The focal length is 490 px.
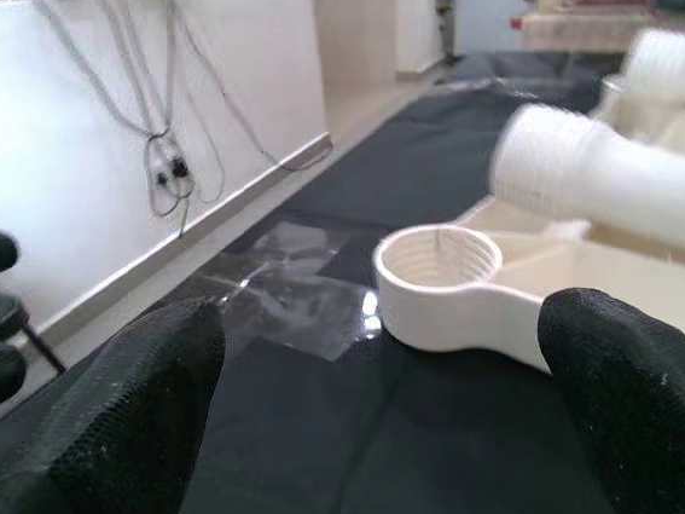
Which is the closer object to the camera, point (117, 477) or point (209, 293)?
point (117, 477)

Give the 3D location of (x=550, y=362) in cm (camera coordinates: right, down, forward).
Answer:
(4.2, 2.1, 9.8)

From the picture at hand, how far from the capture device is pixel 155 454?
6.9 cm

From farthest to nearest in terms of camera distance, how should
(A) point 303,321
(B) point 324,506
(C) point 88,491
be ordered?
(A) point 303,321
(B) point 324,506
(C) point 88,491

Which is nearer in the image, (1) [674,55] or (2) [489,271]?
(2) [489,271]

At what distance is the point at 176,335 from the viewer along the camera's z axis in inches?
3.11

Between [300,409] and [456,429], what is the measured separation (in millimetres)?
65

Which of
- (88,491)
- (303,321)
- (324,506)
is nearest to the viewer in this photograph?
(88,491)

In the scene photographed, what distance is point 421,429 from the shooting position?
0.636 feet

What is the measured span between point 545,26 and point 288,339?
3.157 ft

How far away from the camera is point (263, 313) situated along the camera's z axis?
265 mm

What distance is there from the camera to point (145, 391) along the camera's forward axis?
6.7 cm

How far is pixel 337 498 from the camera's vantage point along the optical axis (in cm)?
17.5

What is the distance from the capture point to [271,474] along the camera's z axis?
0.609 ft

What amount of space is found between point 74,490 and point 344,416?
157 millimetres

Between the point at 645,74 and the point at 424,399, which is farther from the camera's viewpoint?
the point at 645,74

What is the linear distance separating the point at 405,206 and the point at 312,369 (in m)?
0.177

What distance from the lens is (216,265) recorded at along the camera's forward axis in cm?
31.6

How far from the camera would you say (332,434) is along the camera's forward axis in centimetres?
19.8

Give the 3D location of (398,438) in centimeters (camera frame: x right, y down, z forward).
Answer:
(2.2, 7.1, 19.2)

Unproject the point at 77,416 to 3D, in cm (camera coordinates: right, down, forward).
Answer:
(-3.3, 2.0, 6.1)

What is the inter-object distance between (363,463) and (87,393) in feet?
0.463

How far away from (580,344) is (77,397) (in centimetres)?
7.9
